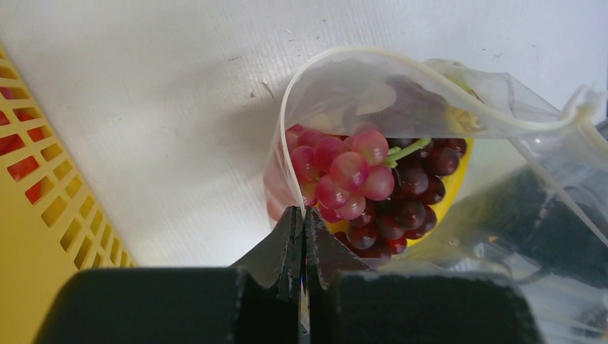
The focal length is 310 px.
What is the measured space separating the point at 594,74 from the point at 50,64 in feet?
2.152

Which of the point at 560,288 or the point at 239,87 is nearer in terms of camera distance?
the point at 239,87

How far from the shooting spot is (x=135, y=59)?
253 millimetres

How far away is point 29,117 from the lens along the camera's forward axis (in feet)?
0.704

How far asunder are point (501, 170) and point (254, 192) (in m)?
0.346

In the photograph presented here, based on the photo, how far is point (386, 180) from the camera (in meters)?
0.181

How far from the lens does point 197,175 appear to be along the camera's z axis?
0.296 metres

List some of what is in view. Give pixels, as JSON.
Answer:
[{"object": "zipper", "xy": [373, 49]}]

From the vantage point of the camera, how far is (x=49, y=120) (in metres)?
0.245

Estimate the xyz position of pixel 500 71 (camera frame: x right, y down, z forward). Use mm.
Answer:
(242, -133, 376)

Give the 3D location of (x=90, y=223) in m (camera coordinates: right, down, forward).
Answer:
(-0.165, 0.035, 0.232)

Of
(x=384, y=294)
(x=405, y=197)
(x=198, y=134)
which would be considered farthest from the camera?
(x=198, y=134)

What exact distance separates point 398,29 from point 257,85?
0.529 ft

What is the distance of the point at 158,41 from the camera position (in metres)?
0.255

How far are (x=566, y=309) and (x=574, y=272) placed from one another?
43mm

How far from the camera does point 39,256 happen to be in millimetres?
158

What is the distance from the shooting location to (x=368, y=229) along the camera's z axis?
206 millimetres

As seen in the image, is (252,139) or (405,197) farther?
(252,139)
